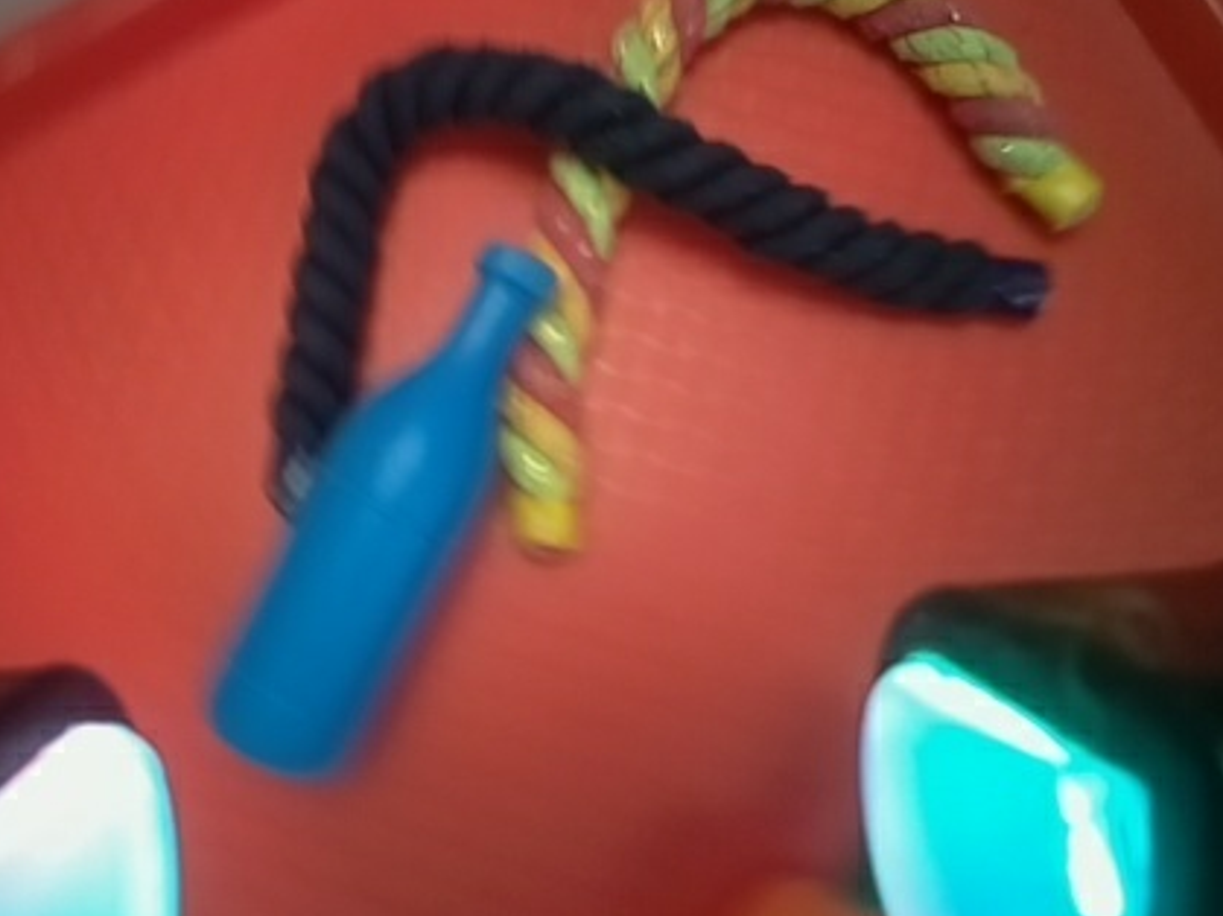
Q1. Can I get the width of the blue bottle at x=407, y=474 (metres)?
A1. 0.030 metres

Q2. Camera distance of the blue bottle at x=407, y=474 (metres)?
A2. 0.176 metres

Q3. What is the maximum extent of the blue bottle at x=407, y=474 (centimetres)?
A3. 10.3 centimetres

